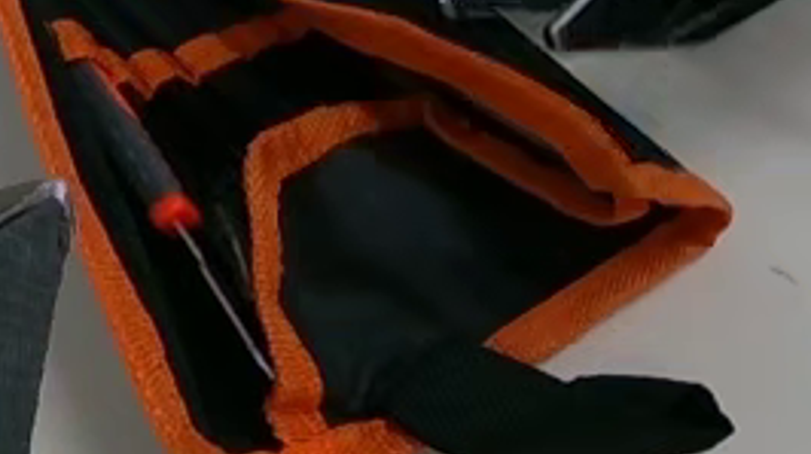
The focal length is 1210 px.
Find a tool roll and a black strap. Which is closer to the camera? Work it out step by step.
Tool roll: at (425, 208), depth ≈ 23.9 cm
Black strap: at (486, 406), depth ≈ 20.7 cm
Comparison: 20.7 < 23.9
Closer to the camera: black strap
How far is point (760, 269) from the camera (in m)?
0.253
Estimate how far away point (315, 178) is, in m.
0.238
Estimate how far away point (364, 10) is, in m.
0.253
